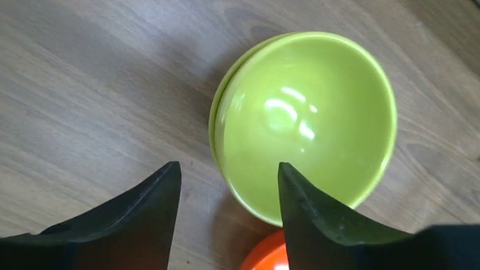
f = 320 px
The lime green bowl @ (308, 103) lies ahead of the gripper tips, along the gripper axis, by 7.7 cm.
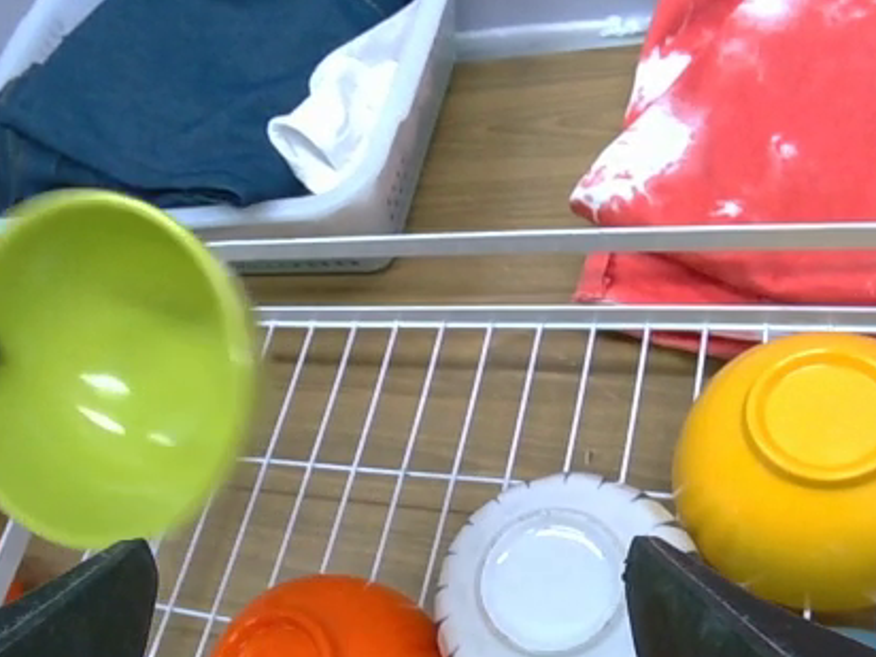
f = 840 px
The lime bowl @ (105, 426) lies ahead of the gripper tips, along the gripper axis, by 11.6 cm.
